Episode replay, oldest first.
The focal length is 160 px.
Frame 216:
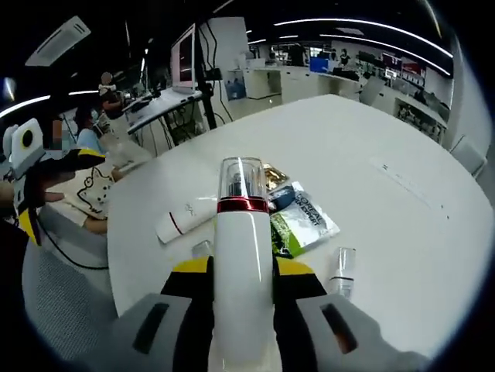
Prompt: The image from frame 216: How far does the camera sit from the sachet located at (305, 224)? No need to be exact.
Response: ~223mm

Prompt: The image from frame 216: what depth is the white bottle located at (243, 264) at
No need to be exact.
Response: ~89mm

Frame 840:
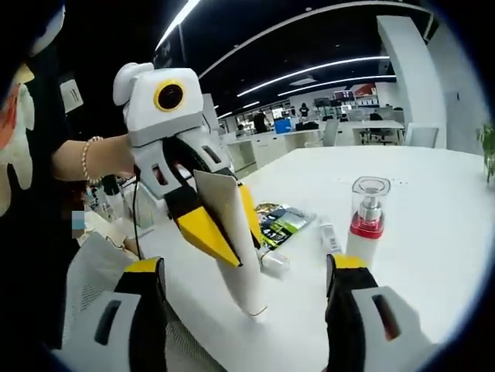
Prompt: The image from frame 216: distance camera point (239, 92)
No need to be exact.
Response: ~3454mm

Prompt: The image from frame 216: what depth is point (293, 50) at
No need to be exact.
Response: ~3138mm

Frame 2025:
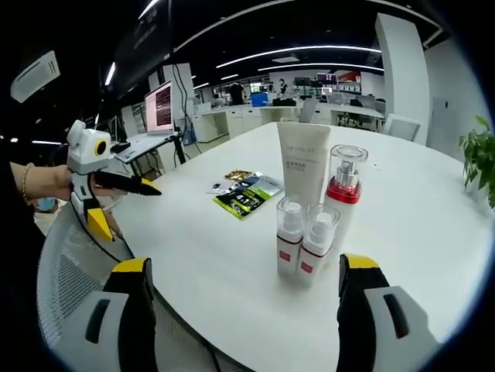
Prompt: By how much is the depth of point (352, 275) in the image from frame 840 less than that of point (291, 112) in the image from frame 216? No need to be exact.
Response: 502mm

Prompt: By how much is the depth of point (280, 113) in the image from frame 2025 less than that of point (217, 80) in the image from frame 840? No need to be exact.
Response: 1345mm

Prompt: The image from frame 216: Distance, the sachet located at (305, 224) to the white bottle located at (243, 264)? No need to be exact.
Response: ~162mm

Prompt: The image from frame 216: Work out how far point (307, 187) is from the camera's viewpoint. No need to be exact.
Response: ~281mm

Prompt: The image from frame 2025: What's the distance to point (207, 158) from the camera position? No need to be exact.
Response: ~679mm

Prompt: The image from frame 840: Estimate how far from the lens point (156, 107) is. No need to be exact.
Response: ~108mm

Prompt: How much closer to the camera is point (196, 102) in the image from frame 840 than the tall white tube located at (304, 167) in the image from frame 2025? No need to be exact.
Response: 38mm

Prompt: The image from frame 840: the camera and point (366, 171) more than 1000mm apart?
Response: no

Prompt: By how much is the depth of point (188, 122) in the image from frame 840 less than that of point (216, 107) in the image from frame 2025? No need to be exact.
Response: 3687mm

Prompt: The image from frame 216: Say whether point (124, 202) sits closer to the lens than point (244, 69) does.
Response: yes

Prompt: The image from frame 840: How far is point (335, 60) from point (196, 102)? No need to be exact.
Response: ~5268mm

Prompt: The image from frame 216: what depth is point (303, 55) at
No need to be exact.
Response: ~3249mm

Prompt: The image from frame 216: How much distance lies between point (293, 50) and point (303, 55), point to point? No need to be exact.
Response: ~363mm

